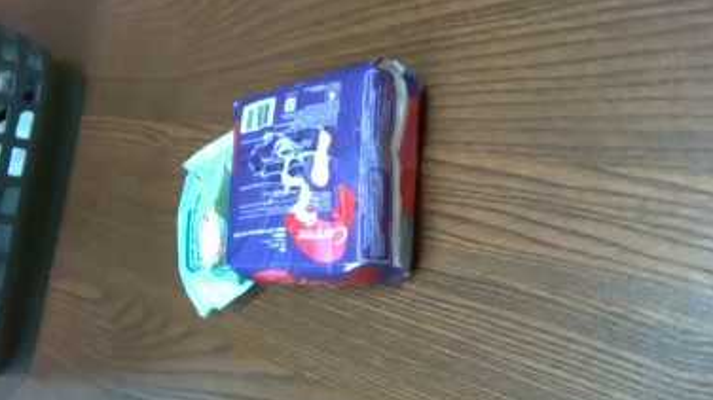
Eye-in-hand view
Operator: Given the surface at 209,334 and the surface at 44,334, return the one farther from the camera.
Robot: The surface at 44,334.
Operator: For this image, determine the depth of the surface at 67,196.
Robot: Approx. 671 millimetres.
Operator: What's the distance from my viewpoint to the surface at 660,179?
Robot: Approx. 289 millimetres.
